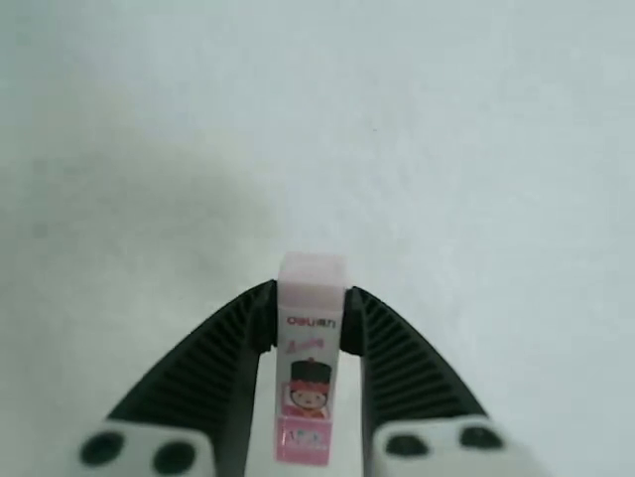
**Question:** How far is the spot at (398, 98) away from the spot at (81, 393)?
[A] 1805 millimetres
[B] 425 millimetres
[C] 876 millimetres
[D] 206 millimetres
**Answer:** [D] 206 millimetres

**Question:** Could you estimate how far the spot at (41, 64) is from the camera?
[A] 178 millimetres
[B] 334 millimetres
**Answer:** [A] 178 millimetres

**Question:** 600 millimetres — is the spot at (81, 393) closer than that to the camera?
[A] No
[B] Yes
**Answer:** [B] Yes

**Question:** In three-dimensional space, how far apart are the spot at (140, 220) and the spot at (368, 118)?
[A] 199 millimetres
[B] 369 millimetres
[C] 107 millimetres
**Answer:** [C] 107 millimetres

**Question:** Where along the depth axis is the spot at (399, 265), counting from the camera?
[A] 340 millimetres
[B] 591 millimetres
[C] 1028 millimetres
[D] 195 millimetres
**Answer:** [D] 195 millimetres

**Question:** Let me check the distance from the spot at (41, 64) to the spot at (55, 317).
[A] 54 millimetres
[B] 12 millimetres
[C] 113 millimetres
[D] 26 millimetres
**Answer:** [C] 113 millimetres

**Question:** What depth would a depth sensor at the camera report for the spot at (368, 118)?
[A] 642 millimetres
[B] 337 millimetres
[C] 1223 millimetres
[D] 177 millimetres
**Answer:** [D] 177 millimetres

